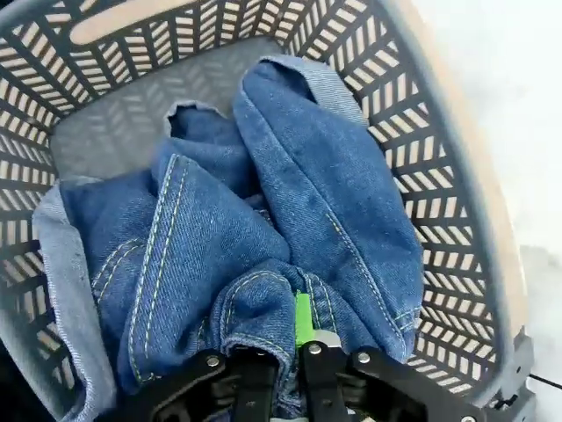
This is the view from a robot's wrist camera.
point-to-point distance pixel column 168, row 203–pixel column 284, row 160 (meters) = 0.062
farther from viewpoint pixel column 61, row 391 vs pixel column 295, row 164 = pixel column 295, row 164
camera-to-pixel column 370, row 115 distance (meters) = 0.187
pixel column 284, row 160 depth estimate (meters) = 0.154
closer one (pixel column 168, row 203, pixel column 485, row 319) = pixel column 168, row 203
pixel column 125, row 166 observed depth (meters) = 0.208
